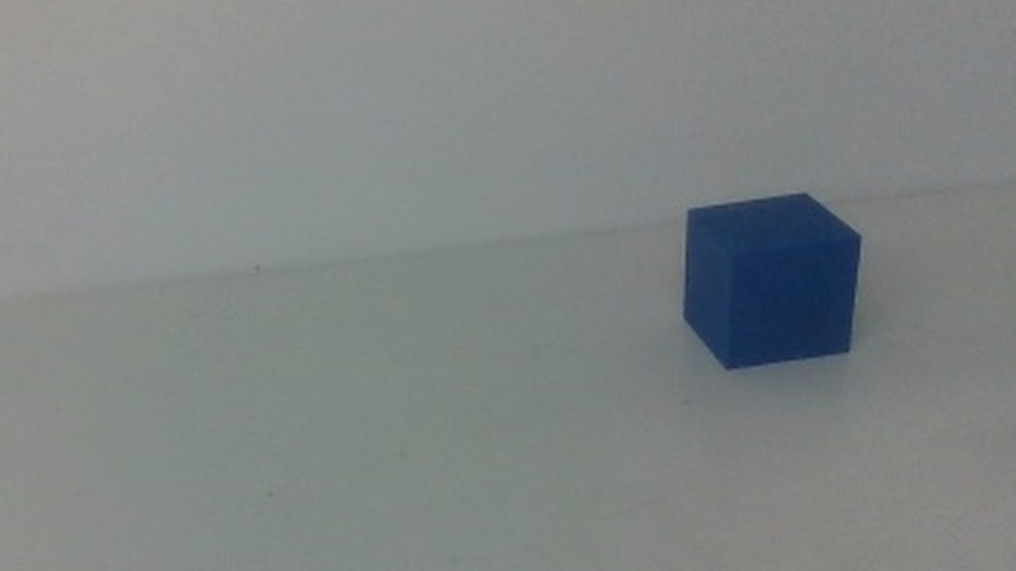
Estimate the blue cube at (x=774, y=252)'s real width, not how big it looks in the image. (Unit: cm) 6.8 centimetres
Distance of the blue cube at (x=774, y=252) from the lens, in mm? 481 millimetres
